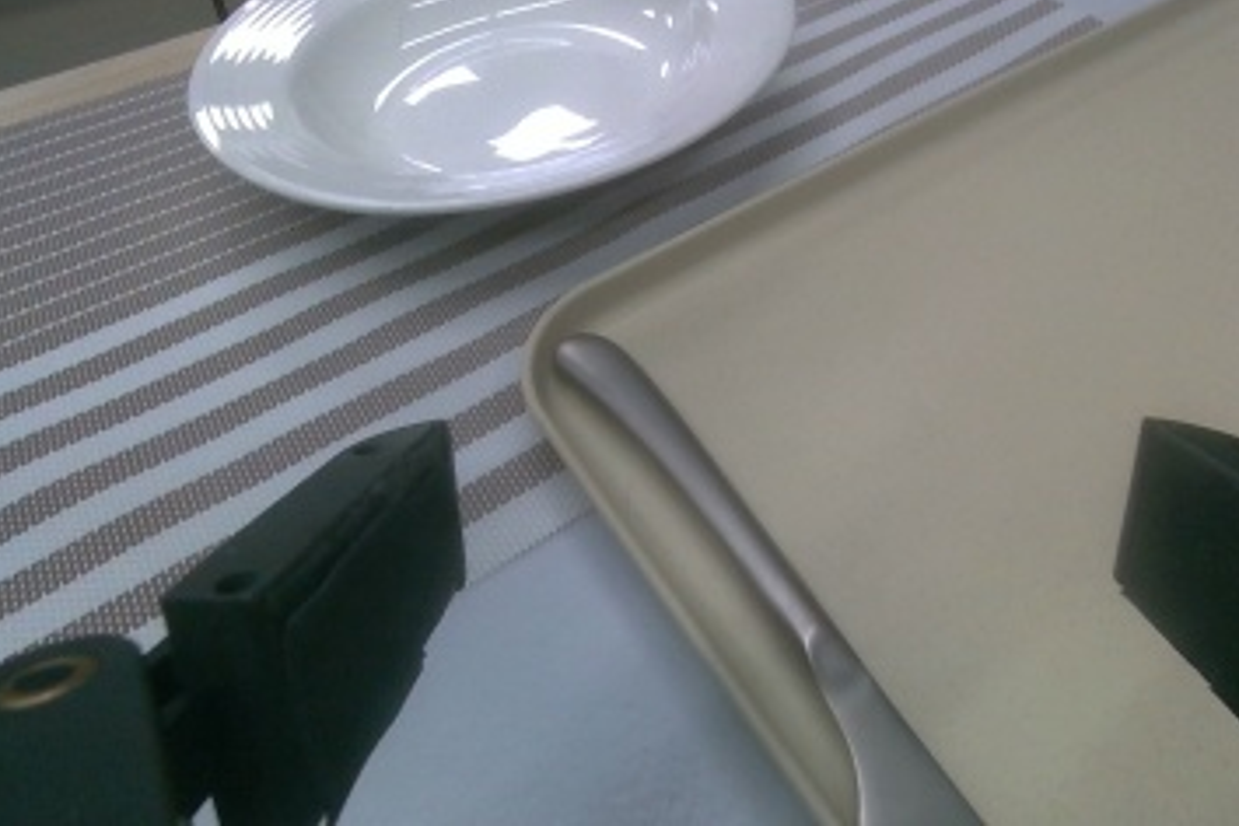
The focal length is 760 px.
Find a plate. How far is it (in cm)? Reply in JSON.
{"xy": [418, 99], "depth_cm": 29.1}
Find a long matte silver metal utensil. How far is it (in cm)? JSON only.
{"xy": [908, 792], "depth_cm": 14.6}
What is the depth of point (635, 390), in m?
0.205
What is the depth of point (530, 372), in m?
0.197
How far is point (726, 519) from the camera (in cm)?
18.3
